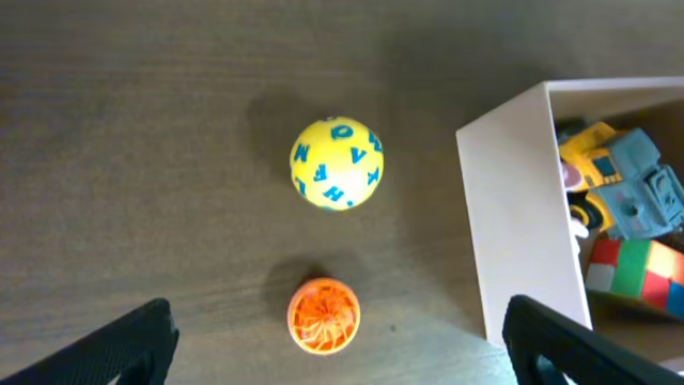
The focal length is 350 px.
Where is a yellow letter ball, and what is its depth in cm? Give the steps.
Location: (336, 155)
Edges: (295, 142), (377, 183)
Apparent size = √((377 − 295)² + (183 − 142)²) = 92 px
Real size ≈ 6.2 cm
Depth = focal length × real size ÷ apparent size = 350 × 6.2 ÷ 92 = 23.6 cm
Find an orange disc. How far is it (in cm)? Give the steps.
Location: (324, 311)
Edges: (323, 278), (323, 354)
Apparent size = 354 − 278 = 76 px
Real size ≈ 5.2 cm
Depth = focal length × real size ÷ apparent size = 350 × 5.2 ÷ 76 = 23.9 cm
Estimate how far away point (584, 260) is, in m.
0.32
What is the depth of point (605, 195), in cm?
28.0
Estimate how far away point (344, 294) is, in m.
0.25
